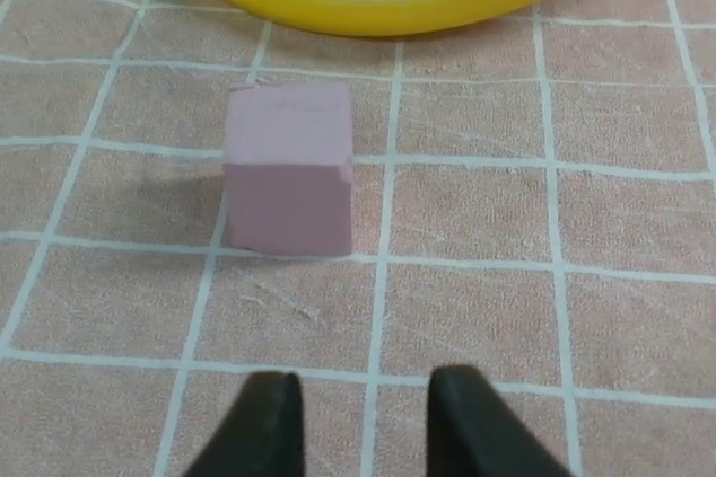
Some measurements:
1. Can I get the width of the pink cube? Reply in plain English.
0.034 m wide.
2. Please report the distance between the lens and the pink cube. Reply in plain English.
Estimated at 0.278 m.
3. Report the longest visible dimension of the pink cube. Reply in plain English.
It's about 0.048 m long.
